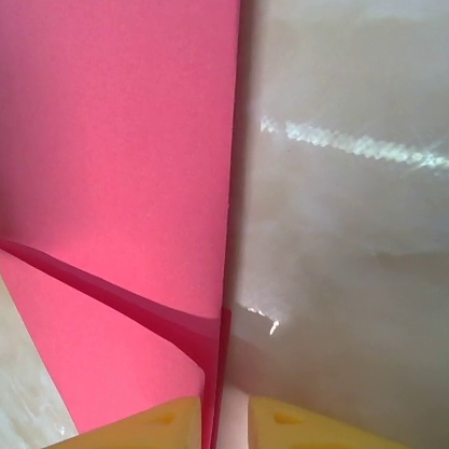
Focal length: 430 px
Please say whether the paper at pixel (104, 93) lies to the right of the robot's hand. True or false?
false

What advance is still needed to bring the fingertips level with the paper? Report lengths in metres.
0.044

